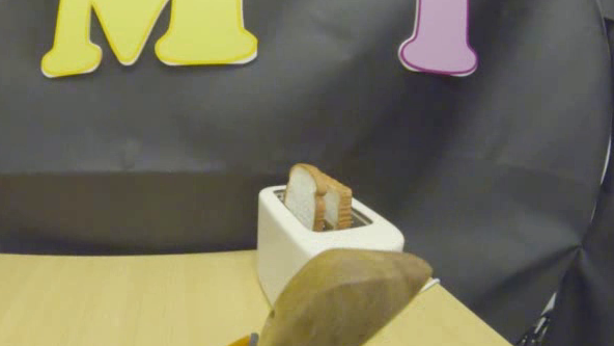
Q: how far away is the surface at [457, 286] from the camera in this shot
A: 62.4 centimetres
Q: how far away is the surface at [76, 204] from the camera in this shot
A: 45.7 centimetres
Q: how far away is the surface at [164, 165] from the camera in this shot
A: 47.2 centimetres
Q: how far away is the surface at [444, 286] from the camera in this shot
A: 62.9 centimetres
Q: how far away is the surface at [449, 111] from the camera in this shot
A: 54.3 centimetres
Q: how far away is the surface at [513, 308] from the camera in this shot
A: 61.7 centimetres
